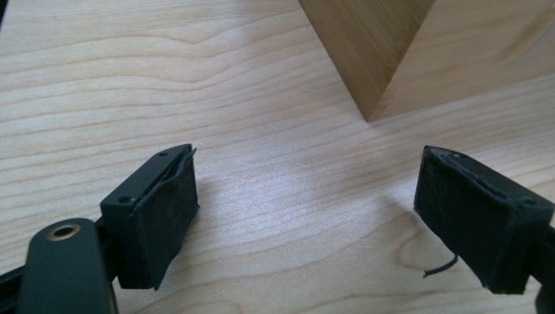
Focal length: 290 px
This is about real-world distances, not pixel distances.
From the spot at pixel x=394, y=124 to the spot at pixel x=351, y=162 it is 28 millimeters.
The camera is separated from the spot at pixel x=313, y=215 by 102 millimeters.
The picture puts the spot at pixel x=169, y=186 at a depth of 71 millimeters.
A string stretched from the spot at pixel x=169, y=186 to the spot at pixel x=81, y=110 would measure 77 millimeters.
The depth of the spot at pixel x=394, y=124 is 120 millimeters.
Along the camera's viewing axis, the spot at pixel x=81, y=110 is 118 millimeters out.
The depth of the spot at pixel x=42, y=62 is 129 millimeters.
